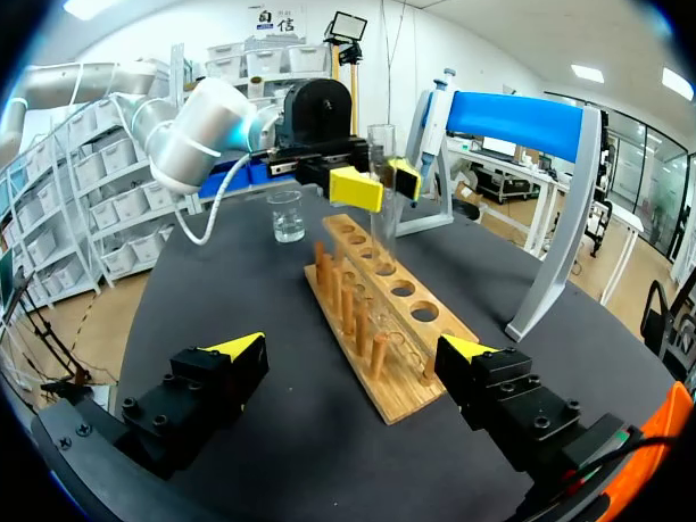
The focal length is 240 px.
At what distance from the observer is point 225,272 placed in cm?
36.6

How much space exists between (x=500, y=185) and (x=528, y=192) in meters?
0.824

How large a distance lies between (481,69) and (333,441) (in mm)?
4199

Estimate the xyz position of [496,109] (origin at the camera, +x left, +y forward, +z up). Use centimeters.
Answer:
(-18.9, 21.6, 19.1)

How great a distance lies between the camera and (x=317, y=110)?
0.203 metres

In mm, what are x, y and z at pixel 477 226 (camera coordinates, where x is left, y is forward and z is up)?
(-283, 469, 73)

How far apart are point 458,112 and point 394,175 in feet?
0.727

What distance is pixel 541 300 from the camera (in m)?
0.195

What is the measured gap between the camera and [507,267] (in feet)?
1.116

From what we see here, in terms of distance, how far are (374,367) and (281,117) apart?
0.297 meters

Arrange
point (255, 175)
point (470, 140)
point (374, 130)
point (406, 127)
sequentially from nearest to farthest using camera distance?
point (374, 130) → point (255, 175) → point (470, 140) → point (406, 127)

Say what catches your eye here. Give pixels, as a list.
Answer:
- glass beaker [284,215]

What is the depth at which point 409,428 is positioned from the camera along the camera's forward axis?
0.539 ft

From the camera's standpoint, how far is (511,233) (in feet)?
6.717

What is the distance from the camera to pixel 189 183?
0.891 ft

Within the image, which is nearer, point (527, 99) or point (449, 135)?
point (527, 99)

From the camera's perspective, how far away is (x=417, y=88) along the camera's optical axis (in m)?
2.218

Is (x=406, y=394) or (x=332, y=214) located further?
(x=332, y=214)
